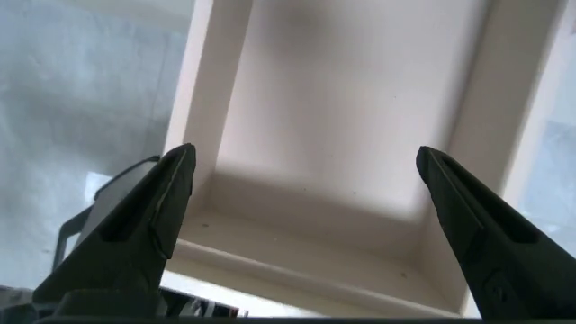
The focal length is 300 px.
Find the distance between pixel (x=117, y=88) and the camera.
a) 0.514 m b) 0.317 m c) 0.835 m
c
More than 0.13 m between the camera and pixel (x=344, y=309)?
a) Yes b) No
a
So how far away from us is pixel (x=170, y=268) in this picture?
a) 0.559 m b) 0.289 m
b
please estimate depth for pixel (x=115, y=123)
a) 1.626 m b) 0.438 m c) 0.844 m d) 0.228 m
c
